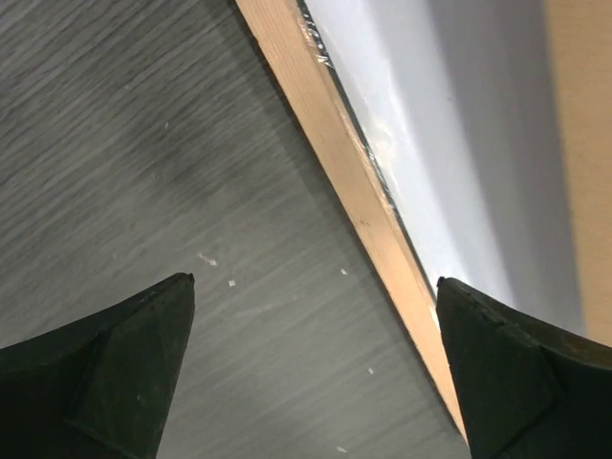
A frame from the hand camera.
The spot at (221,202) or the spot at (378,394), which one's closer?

From the camera's viewpoint, the closer of the spot at (378,394) and the spot at (221,202) is the spot at (221,202).

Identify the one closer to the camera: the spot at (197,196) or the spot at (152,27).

Measured from the camera, the closer of the spot at (197,196) and the spot at (152,27) is the spot at (152,27).

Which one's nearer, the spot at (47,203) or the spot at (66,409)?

Weighing the spot at (47,203) against the spot at (66,409) for camera distance, the nearer is the spot at (66,409).

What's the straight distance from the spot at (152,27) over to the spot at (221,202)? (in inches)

distance from the spot at (152,27) to the spot at (221,202) is roughly 2.8 in

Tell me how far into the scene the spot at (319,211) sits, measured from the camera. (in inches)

The distance between the lens and the spot at (319,211) is 7.6 in.

